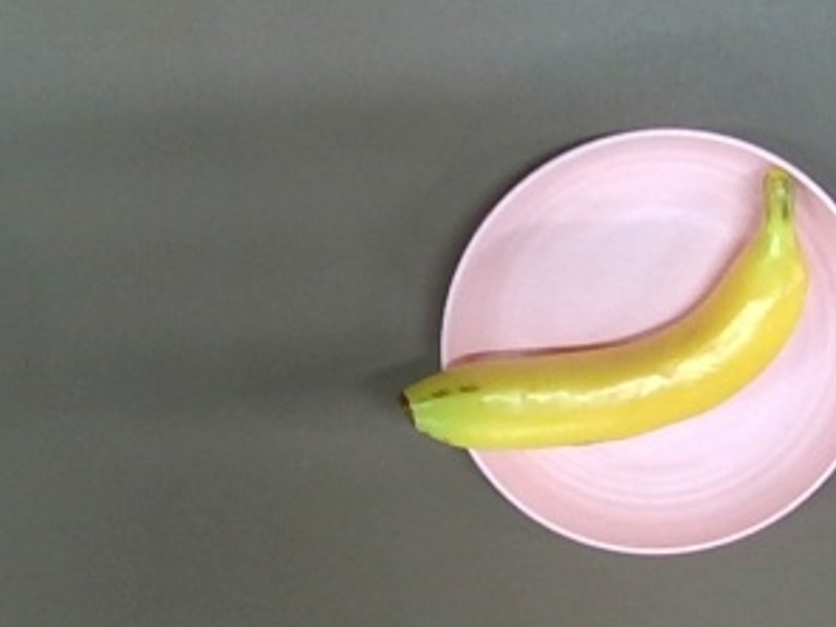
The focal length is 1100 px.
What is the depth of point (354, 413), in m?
0.523
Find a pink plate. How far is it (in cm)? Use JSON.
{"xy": [625, 227], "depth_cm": 49.2}
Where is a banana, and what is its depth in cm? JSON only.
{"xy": [600, 393], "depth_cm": 47.7}
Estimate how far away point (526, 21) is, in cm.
47.5
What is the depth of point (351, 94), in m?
0.483
